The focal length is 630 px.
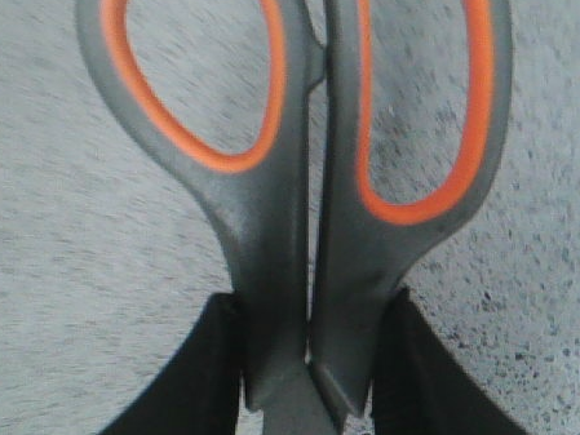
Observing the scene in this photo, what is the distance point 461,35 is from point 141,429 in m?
0.227

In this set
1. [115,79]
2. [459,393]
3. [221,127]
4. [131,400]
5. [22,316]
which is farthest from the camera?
[22,316]

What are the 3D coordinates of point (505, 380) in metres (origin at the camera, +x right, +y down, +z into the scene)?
(0.087, 0.065, 0.261)

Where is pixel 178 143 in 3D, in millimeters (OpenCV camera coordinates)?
(-20, -13, 112)

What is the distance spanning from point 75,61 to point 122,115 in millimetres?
237

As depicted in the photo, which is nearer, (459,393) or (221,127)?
(459,393)

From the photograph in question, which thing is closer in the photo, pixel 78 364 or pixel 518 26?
pixel 518 26

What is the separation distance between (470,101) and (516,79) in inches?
6.02

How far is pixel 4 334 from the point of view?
1.146 feet

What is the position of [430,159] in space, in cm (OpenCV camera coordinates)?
(6.0, -2.5, 26.6)

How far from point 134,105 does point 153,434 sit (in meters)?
0.058

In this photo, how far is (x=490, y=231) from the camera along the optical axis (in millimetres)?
259

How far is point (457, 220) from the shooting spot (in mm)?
115

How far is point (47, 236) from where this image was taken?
33.7 centimetres

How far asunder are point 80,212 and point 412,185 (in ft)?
0.556

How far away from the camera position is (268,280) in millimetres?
114

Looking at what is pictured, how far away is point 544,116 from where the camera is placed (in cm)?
25.0

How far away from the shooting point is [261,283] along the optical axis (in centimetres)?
11.4

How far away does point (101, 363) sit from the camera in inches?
12.95

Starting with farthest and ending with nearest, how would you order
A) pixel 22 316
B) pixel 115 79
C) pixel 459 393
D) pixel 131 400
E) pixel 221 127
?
pixel 22 316 → pixel 131 400 → pixel 221 127 → pixel 115 79 → pixel 459 393

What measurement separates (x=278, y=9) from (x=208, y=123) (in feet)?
0.645

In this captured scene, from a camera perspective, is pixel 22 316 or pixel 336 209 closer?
pixel 336 209

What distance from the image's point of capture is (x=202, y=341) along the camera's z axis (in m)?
0.097
